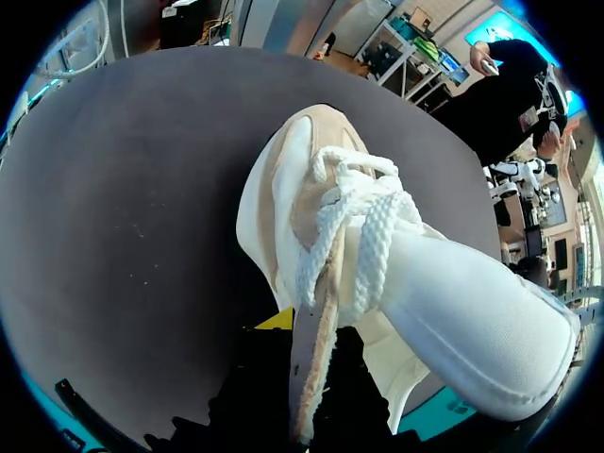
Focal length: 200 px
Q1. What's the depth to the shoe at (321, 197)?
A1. 88 mm

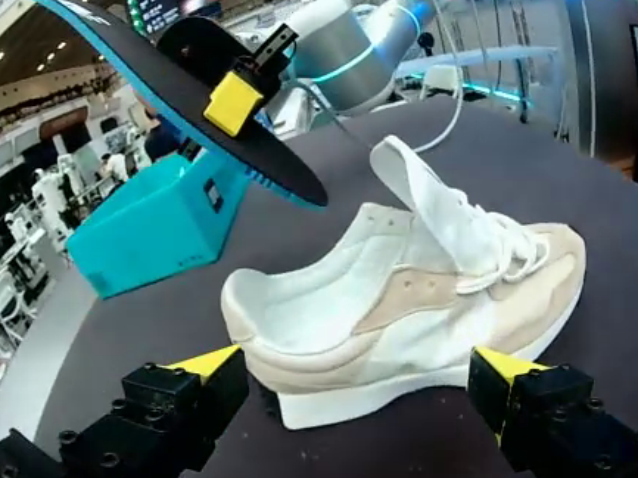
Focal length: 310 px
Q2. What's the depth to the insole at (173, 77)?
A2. 146 mm

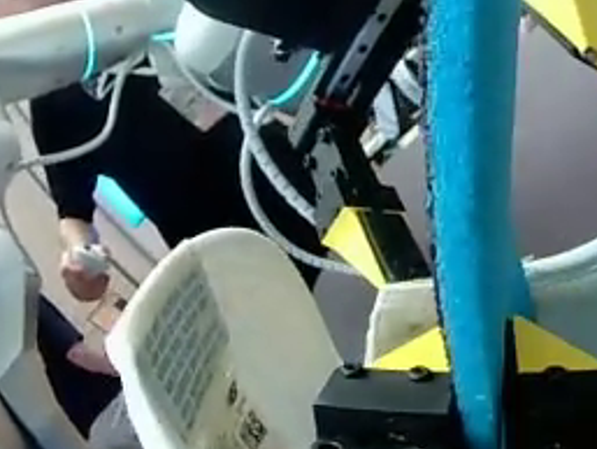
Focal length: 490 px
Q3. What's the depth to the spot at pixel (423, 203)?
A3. 553 mm

